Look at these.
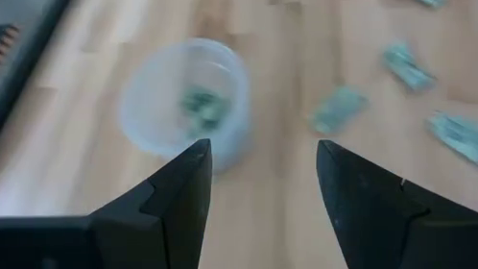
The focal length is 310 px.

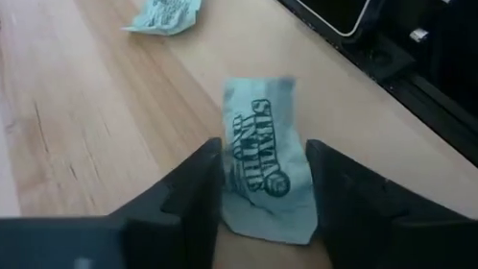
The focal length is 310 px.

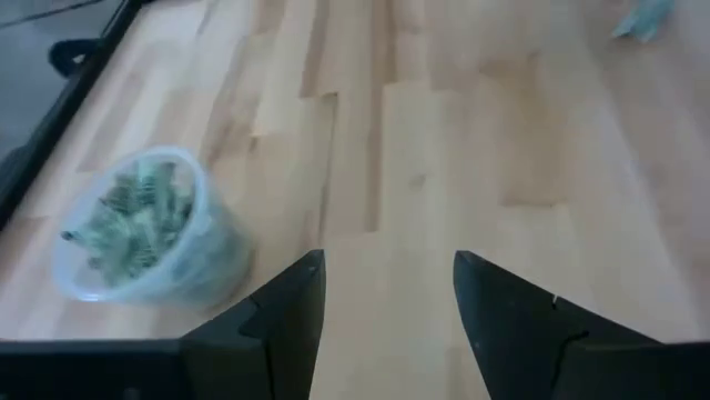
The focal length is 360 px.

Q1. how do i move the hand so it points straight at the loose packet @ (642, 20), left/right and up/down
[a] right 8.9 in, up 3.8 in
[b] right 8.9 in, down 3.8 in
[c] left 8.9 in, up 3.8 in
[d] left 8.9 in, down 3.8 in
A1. a

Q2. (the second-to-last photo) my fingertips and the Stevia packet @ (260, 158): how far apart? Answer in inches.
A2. 0.5 in

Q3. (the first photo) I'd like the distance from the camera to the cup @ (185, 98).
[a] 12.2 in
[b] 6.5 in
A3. a

